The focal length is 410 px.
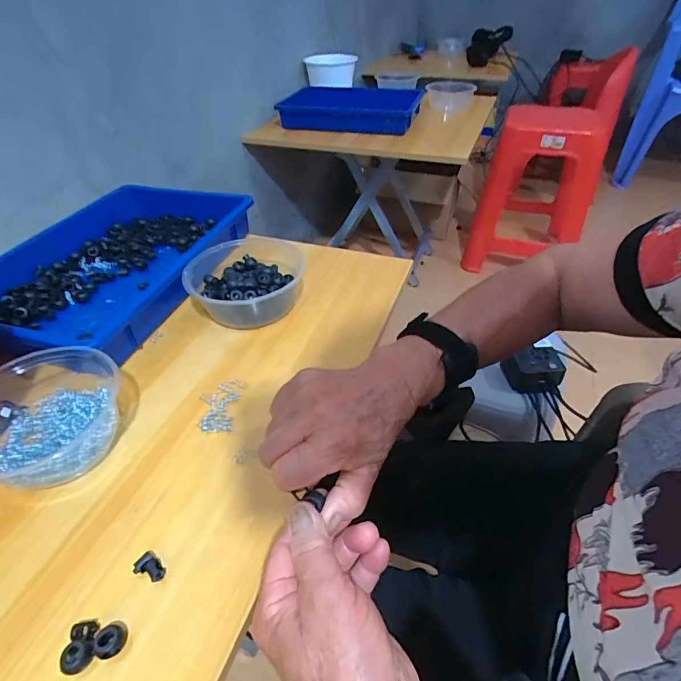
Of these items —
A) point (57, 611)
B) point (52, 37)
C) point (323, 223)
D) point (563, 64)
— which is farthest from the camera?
point (563, 64)

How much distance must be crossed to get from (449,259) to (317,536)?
1.47 meters

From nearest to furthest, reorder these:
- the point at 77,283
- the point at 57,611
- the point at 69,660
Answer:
the point at 69,660
the point at 57,611
the point at 77,283

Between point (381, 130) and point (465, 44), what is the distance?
136.8cm

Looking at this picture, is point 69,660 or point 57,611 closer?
point 69,660

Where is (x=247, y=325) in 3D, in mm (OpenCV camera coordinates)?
(-110, -17, 494)

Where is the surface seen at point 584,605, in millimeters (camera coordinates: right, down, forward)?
(147, 160, 249)

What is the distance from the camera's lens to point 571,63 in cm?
177.0

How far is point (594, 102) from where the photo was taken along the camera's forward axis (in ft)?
5.09

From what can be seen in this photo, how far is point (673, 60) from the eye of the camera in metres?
1.57

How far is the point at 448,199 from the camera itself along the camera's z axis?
1.46 m

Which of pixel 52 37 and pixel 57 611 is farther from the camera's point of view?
pixel 52 37

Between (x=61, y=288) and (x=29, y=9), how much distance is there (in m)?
0.43

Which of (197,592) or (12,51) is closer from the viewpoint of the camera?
(197,592)

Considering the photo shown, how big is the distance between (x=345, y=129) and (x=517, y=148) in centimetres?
53.3

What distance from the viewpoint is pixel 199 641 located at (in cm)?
26.9

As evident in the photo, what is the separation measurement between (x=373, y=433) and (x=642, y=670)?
0.17 meters

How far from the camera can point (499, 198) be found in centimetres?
135.9

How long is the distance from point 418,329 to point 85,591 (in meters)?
0.31

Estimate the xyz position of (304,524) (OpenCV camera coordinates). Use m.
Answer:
(-0.021, 0.107, 0.242)

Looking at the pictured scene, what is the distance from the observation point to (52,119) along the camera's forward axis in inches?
28.48

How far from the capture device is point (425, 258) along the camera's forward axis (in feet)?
5.03

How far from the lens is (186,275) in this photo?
0.51 meters
